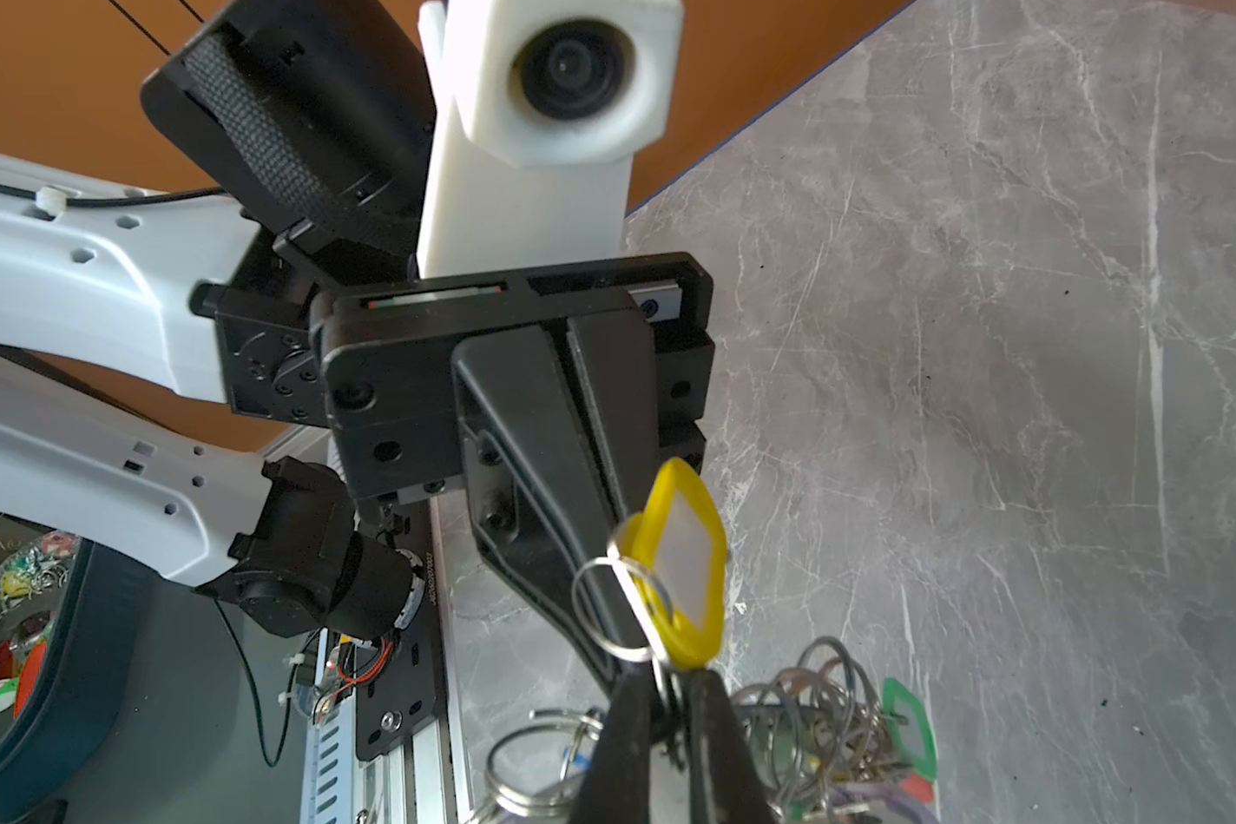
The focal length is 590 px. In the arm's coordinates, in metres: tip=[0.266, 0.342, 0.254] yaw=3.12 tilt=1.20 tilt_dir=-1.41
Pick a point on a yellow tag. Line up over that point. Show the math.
Yellow tag: at (681, 557)
Going straight down, the gripper lands at: (891, 817)
Gap right in the image ≈ 0.004 m
Gap up in the image ≈ 0.023 m
Image right, in the arm's axes = (cos(yaw), sin(yaw)) = (cos(3.12), sin(3.12)) = (-1.000, 0.022)
Image up, in the arm's axes = (-sin(yaw), cos(yaw)) = (-0.022, -1.000)
Move = gap right × image right + gap up × image up = 0.004 × (-1.000, 0.022) + 0.023 × (-0.022, -1.000) = (-0.005, -0.023) m
Goal = tip + move = (0.266, 0.342) + (-0.005, -0.023) = (0.261, 0.319) m
Length of the move = √((-0.005)² + (-0.023)²) = 0.024 m
Lined up before the move (within 0.02 m)? 0.024 ≥ 0.02, so no
